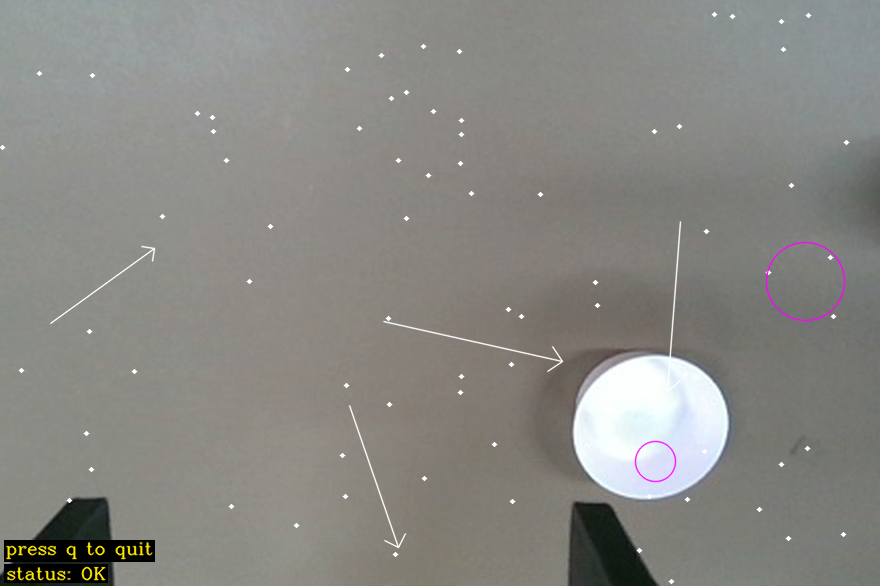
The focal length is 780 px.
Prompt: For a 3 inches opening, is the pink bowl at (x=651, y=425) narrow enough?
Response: Nope

